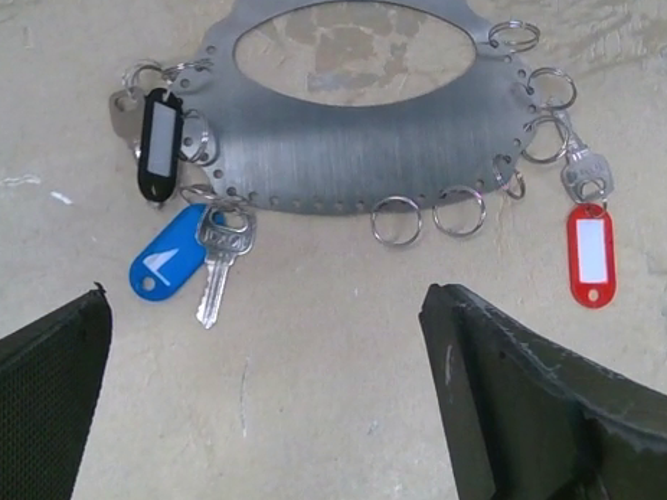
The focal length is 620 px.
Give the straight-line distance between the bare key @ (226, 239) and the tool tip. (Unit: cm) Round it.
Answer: 13
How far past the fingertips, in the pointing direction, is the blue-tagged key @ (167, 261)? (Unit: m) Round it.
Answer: 0.07
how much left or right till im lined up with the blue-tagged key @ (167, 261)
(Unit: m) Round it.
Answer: left: 0.05
